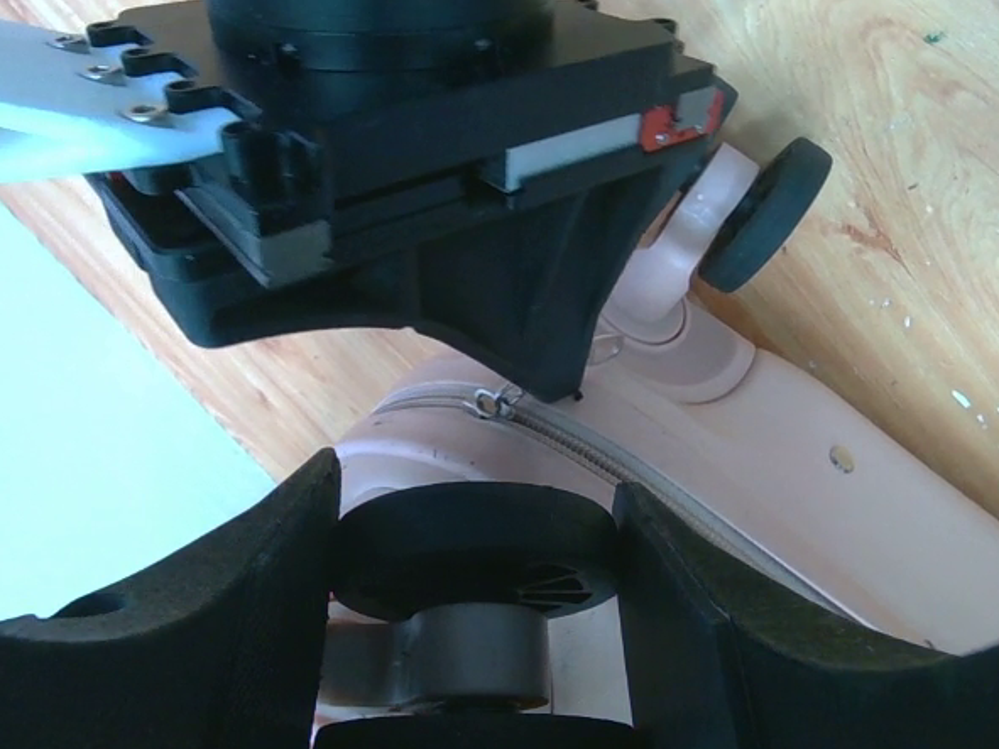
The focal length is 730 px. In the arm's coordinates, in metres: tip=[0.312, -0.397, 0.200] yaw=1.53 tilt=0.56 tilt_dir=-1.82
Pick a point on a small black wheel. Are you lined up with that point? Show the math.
Small black wheel: pixel (477, 568)
Where the gripper would land: (492, 483)
Error right in the image ≈ 0.014 m, after correcting for the viewing angle (in raw pixels, the point is left of the landing spot)
Error up in the image ≈ 0.016 m, after correcting for the viewing angle (in raw pixels, the point is below the landing spot)
Image right, in the arm's axes = (cos(yaw), sin(yaw)) = (cos(1.53), sin(1.53)) = (0.041, 0.999)
Image up, in the arm's axes = (-sin(yaw), cos(yaw)) = (-0.999, 0.041)
Move = error right × image right + error up × image up = 0.014 × (0.041, 0.999) + 0.016 × (-0.999, 0.041) = (-0.015, 0.015) m
New position = tip + move = (0.312, -0.397) + (-0.015, 0.015) = (0.297, -0.382) m
Length of the move = √((-0.015)² + 0.015²) = 0.021 m
Lined up (within 0.02 m)? 0.021 ≥ 0.02, so no
